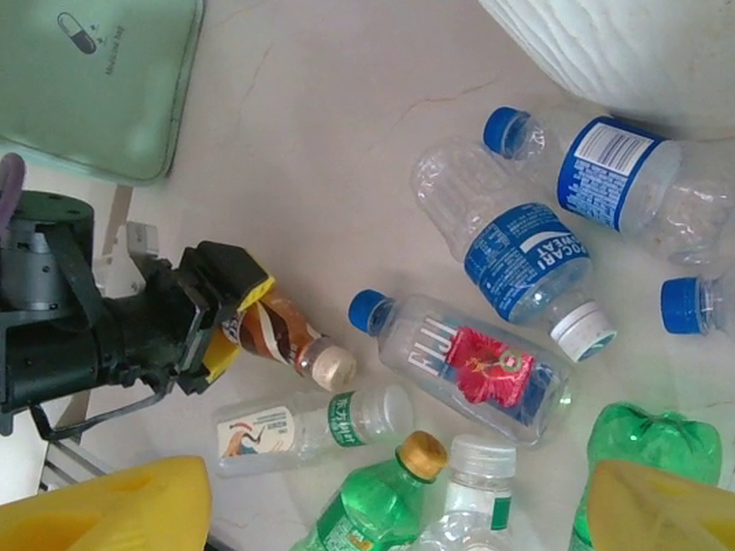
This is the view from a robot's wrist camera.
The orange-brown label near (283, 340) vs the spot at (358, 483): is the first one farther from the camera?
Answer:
Yes
